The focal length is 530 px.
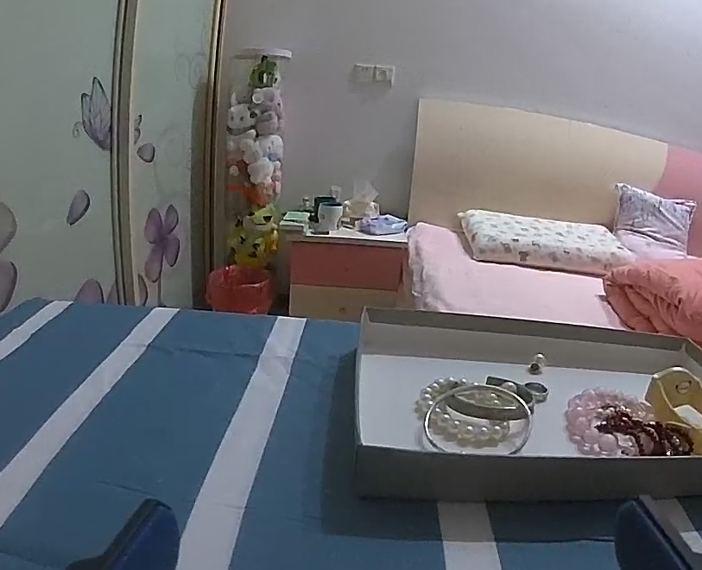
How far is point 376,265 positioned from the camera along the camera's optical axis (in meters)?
2.066

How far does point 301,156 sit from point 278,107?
29.1cm

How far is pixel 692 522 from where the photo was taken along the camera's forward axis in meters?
0.249

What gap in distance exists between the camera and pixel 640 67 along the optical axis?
2.089 m

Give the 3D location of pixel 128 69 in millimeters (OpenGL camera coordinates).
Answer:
(-655, 644, -1369)

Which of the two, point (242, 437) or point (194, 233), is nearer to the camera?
point (242, 437)

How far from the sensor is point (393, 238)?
2.059 meters

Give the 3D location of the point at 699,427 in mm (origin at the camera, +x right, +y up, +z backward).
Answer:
(250, -96, -311)

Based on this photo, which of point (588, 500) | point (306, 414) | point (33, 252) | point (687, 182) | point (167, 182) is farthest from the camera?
point (687, 182)

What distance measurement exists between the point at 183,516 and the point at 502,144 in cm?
219.6

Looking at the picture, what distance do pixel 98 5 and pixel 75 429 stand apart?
132.0 cm

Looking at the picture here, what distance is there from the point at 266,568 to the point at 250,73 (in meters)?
2.137

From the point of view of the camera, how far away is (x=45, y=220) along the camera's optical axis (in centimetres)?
112.2

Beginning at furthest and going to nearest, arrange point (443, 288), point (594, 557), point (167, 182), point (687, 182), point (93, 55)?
1. point (687, 182)
2. point (167, 182)
3. point (443, 288)
4. point (93, 55)
5. point (594, 557)

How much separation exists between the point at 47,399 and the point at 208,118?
206.9 cm

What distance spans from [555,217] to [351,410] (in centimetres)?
211.9

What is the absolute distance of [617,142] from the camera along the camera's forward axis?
214.4 centimetres

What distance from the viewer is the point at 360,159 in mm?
2299

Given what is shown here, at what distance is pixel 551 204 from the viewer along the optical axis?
2222 millimetres

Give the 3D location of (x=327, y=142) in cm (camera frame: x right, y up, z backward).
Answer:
(-10.9, 63.2, -228.5)

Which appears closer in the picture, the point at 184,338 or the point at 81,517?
the point at 81,517

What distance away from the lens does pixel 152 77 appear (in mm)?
1578

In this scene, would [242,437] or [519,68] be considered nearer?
[242,437]
